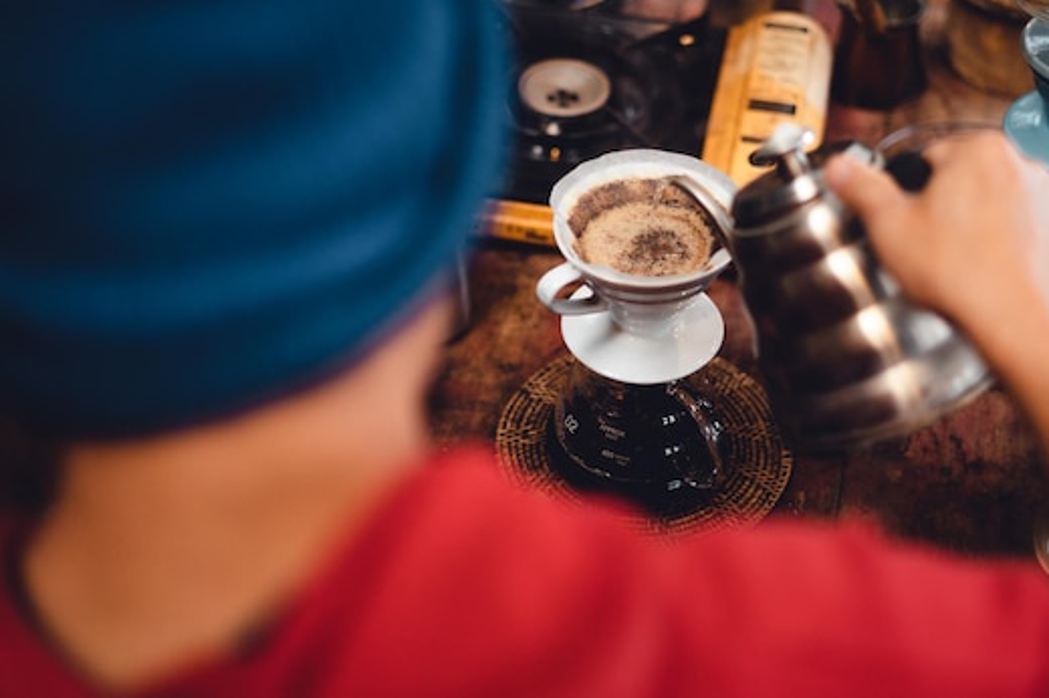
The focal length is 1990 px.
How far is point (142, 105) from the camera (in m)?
0.730
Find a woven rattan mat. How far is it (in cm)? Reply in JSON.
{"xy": [676, 507], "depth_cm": 125.9}
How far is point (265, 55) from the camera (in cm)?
73.6
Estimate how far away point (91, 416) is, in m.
0.762
